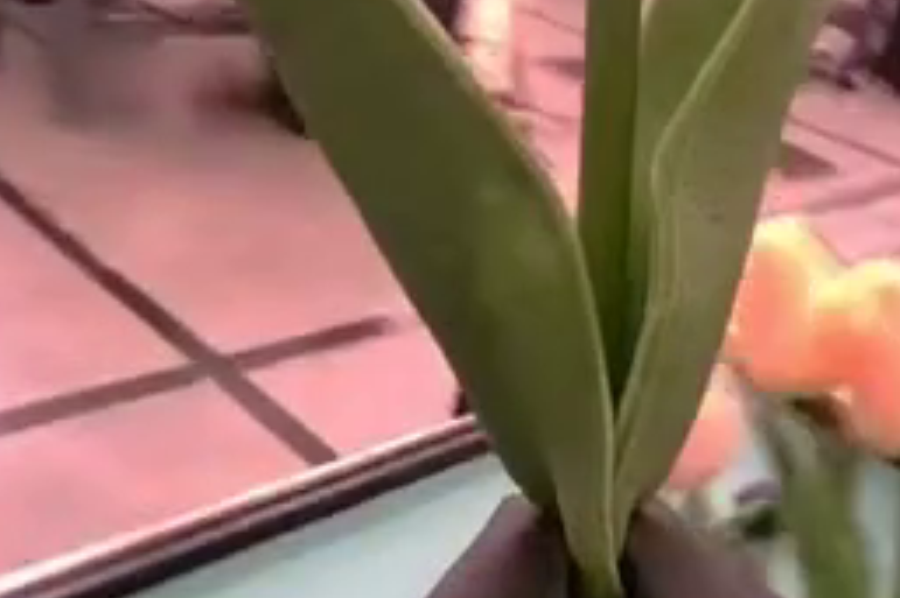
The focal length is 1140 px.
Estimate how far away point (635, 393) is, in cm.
9.6
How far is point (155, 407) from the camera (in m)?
2.293
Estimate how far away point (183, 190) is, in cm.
326.0
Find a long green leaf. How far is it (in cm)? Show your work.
Position in the image: (453, 194)
Edges: (339, 175), (481, 92)
Size in the image = sqrt((481 - 339)^2 + (175 - 92)^2) = 164 px
True size ≈ 1.3 cm
Depth = focal length * true size / size in the image = 1140 * 1.3 / 164 = 9.0 cm
